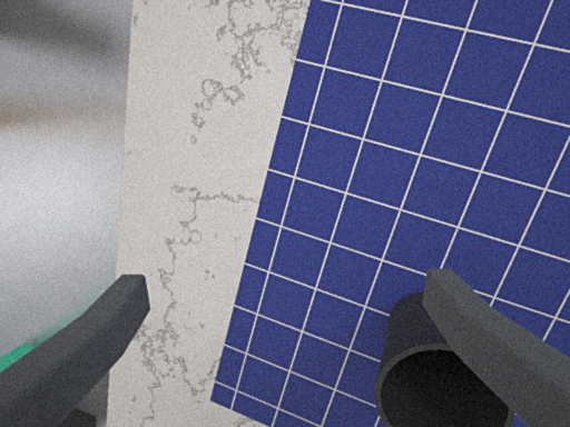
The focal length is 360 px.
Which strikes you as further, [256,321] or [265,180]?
[256,321]

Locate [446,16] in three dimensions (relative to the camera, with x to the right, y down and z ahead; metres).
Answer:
(0.097, -0.119, 0.216)

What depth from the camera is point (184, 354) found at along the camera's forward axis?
0.32 m

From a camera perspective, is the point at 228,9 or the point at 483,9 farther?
the point at 228,9

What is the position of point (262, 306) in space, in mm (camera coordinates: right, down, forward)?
(-18, 74, 287)

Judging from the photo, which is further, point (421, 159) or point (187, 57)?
point (187, 57)

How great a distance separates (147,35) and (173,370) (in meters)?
0.28

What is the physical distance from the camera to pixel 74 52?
1.00 meters

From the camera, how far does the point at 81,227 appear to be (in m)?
1.12

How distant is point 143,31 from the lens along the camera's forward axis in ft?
0.87

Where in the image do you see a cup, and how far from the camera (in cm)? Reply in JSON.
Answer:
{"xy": [430, 377], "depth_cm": 23.4}

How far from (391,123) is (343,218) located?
0.07 meters

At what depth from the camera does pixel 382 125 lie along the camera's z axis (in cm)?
23.8

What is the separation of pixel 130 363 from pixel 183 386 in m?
0.06

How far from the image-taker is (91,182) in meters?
1.07

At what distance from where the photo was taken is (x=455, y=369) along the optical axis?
0.23 meters

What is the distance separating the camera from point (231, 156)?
0.27m

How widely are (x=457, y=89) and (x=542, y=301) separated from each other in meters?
0.15
